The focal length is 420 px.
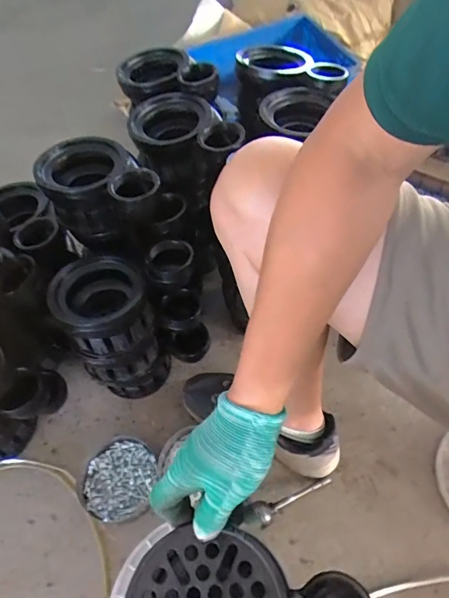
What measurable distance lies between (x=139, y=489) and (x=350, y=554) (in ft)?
1.14

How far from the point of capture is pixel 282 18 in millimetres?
1240

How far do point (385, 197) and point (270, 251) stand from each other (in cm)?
10.7

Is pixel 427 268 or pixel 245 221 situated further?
pixel 245 221

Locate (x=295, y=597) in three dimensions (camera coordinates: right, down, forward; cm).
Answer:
(6.0, 25.0, 34.8)

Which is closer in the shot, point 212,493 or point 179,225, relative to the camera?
point 212,493

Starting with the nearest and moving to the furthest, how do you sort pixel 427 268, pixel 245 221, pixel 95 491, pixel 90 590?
pixel 427 268 < pixel 245 221 < pixel 90 590 < pixel 95 491

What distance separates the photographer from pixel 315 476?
0.68 metres

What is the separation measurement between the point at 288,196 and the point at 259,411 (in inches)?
7.29

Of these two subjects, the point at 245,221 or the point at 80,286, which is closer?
the point at 245,221

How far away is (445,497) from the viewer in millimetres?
652

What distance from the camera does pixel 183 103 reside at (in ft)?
2.48

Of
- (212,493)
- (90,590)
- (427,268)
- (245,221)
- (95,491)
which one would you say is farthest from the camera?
(95,491)

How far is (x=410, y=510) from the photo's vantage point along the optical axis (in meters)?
0.65

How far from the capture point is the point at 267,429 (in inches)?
13.40

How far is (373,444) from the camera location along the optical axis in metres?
0.72

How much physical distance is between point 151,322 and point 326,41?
3.281 ft

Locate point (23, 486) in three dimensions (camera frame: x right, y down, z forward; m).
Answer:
(-0.348, 0.325, 0.720)

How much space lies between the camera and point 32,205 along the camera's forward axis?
31.40 inches

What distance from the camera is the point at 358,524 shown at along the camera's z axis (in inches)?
25.62

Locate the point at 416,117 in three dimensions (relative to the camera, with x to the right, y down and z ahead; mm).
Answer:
(133, -125, 287)

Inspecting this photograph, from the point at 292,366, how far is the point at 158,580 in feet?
0.71

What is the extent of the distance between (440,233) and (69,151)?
570 millimetres
